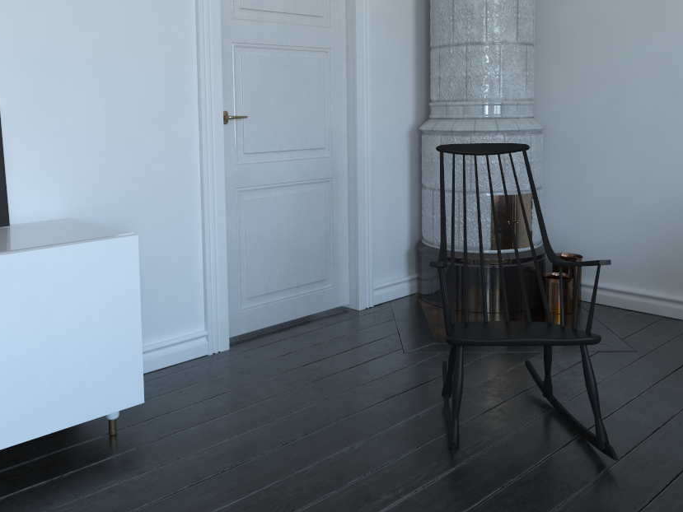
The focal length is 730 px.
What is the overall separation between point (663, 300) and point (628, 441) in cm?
168

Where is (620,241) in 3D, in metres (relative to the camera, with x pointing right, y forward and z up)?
(1.58, 4.20, 0.09)

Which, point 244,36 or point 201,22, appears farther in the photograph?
point 244,36

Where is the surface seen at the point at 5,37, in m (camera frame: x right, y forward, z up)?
(-1.27, 2.63, 0.82)

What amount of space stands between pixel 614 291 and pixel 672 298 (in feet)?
1.07

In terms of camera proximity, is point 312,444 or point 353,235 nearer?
point 312,444

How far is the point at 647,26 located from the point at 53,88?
10.1 ft

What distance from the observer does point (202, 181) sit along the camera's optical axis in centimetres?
335

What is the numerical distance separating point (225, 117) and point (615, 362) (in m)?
2.13

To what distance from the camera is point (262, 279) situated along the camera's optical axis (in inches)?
149

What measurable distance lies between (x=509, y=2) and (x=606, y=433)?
2.36 meters

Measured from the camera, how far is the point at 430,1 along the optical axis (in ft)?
13.7

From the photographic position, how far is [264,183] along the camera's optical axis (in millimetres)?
3705

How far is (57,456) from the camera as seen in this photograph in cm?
253

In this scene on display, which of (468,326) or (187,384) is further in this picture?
(187,384)

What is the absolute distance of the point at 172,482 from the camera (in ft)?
7.74

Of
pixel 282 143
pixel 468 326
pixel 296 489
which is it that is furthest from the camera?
pixel 282 143

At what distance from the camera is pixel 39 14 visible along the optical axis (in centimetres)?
271

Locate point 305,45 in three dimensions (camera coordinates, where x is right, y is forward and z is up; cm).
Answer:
(-19, 377, 112)

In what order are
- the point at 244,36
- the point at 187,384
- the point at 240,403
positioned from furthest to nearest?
the point at 244,36
the point at 187,384
the point at 240,403

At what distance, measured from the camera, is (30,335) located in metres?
2.32

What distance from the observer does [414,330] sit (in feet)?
12.7

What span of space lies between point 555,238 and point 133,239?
2.81 meters
